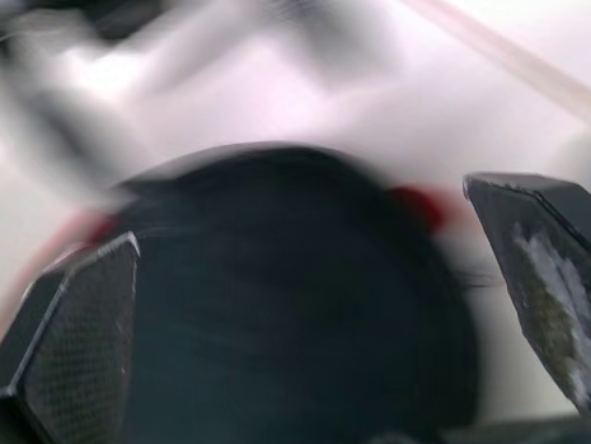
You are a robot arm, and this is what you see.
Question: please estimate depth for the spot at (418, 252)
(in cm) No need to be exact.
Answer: 21 centimetres

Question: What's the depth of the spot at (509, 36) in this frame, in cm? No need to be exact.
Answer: 27 centimetres

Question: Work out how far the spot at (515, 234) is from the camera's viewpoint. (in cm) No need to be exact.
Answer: 9 centimetres

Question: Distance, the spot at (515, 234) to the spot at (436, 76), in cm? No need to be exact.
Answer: 19 centimetres

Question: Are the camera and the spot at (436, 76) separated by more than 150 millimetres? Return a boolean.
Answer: true

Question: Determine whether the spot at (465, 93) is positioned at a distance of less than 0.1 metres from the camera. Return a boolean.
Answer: false

